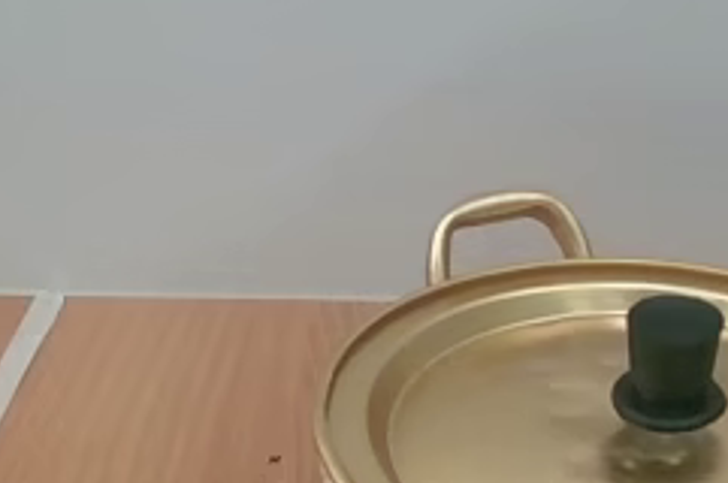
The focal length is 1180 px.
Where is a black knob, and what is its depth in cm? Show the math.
Pixel: (672, 396)
Edge pixels: (670, 297), (670, 433)
Apparent size = 433 - 297 = 136 px
Real size ≈ 3.2 cm
Depth = focal length * real size / apparent size = 1180 * 3.2 / 136 = 27.8 cm
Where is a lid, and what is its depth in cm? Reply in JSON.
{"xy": [638, 457], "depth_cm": 27.2}
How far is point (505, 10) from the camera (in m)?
0.439
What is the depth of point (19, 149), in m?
0.462
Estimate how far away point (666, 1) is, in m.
0.439
